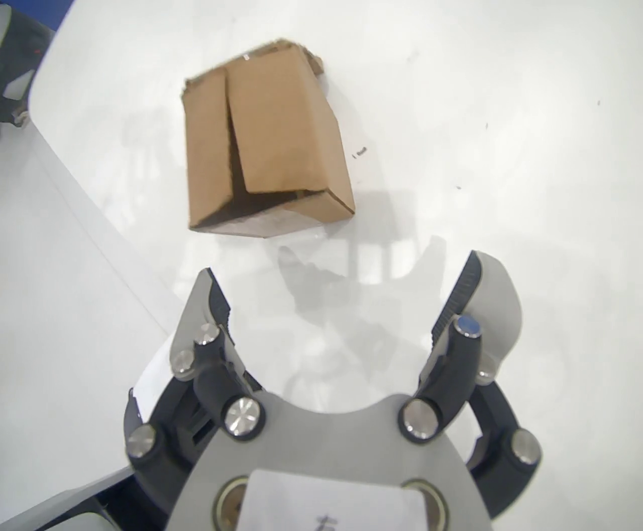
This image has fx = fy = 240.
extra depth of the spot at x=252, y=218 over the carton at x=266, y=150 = 2 centimetres
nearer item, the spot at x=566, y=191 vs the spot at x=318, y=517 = the spot at x=318, y=517
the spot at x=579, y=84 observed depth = 15 centimetres
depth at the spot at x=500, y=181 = 16 centimetres
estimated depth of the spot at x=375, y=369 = 19 centimetres
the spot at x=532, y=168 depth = 16 centimetres
